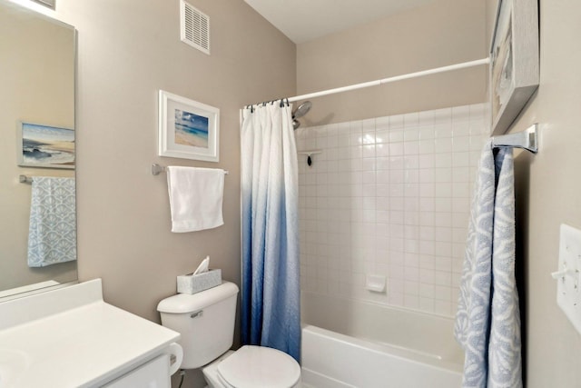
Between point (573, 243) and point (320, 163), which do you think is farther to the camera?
point (320, 163)

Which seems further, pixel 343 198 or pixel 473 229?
pixel 343 198

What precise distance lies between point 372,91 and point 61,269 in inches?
89.5

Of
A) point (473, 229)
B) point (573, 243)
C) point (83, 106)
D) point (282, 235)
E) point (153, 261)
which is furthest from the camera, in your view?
point (282, 235)

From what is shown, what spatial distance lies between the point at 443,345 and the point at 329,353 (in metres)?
0.89

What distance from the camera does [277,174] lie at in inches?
69.3

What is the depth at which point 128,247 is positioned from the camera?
52.1 inches

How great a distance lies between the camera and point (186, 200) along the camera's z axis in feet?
5.01

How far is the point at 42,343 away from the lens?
90cm

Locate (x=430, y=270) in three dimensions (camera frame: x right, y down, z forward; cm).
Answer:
(102, 56, 204)

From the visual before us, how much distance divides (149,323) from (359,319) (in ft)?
5.61

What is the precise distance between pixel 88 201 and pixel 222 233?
0.80m

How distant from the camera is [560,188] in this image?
46 centimetres

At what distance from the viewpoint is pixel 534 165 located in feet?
2.03

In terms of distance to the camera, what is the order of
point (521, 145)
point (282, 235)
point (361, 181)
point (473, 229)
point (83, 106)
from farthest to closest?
point (361, 181) → point (282, 235) → point (83, 106) → point (473, 229) → point (521, 145)

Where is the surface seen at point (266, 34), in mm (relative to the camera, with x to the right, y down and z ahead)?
(-192, -1273, 2229)

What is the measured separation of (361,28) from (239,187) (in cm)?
167

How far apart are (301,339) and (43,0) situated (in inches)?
79.9

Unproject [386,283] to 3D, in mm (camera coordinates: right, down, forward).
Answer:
(749, 696, 2188)

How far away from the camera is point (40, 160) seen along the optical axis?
3.48ft

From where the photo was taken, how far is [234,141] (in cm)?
192

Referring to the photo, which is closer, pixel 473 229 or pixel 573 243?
pixel 573 243

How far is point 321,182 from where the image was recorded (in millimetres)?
2455
